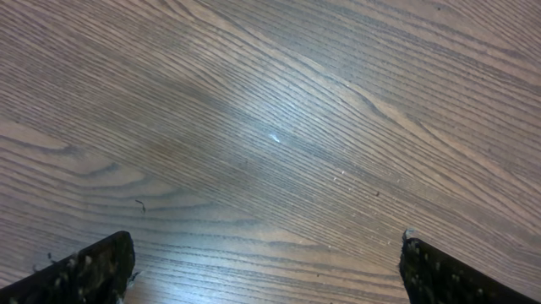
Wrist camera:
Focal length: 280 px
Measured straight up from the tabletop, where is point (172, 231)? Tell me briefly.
Measured up from the tabletop, point (172, 231) is at 0 millimetres.

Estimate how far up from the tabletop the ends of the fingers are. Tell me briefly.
The tool tip's height over the tabletop is 174 millimetres.

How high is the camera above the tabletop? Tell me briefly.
The camera is 264 millimetres above the tabletop.

